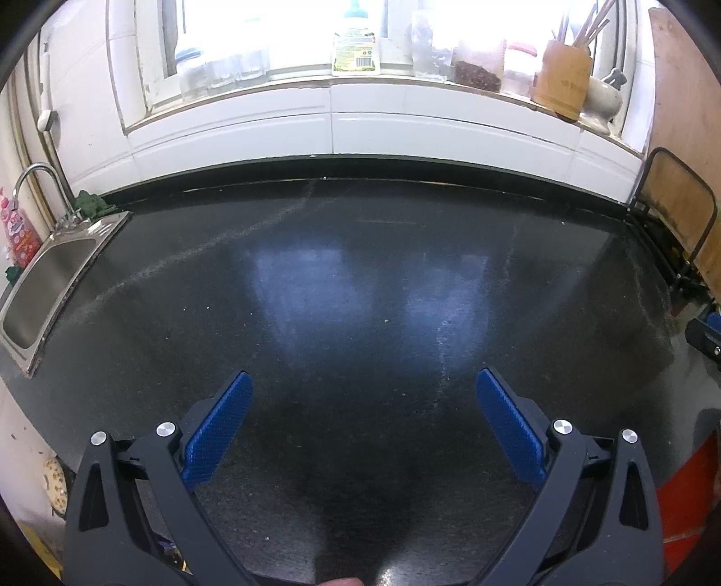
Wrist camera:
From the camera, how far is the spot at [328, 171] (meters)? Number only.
0.426
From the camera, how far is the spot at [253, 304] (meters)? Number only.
0.257
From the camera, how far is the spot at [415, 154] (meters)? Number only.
0.413
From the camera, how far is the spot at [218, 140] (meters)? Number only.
0.390
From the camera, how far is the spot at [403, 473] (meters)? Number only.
0.160
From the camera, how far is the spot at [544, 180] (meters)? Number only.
0.398
